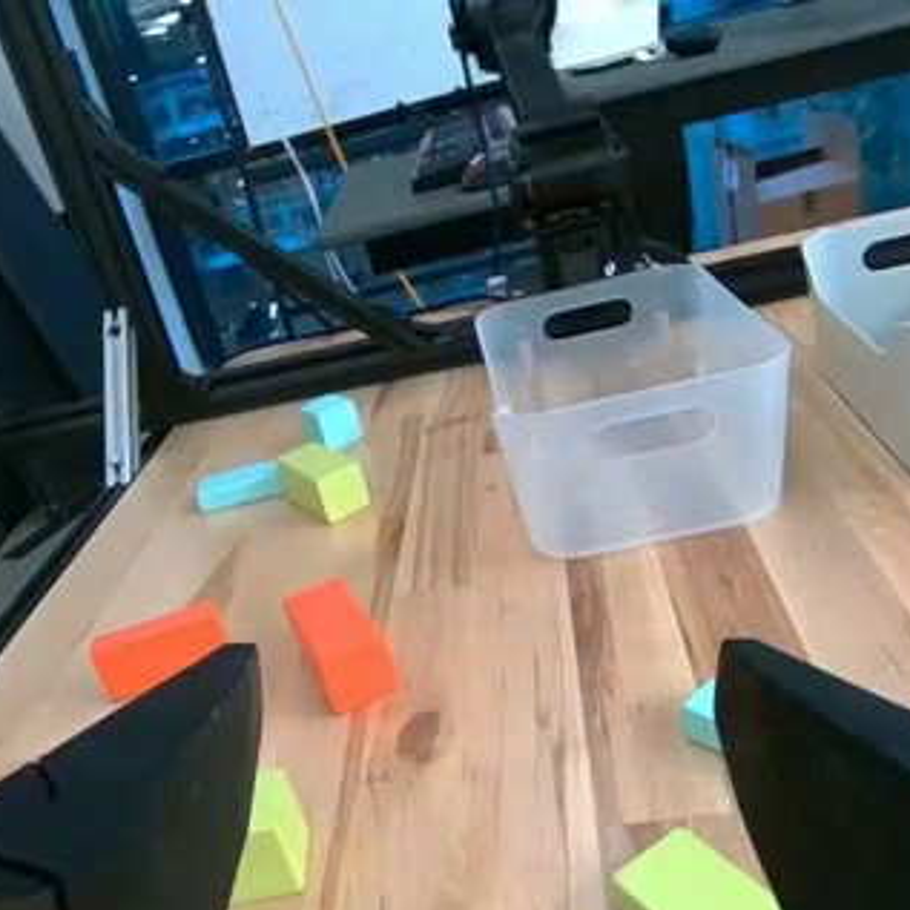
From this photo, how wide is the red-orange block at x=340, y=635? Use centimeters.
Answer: 3.2
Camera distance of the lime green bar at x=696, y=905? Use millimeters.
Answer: 260
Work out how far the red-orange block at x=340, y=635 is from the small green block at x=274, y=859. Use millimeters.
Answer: 111
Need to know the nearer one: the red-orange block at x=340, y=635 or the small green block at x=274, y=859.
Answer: small green block
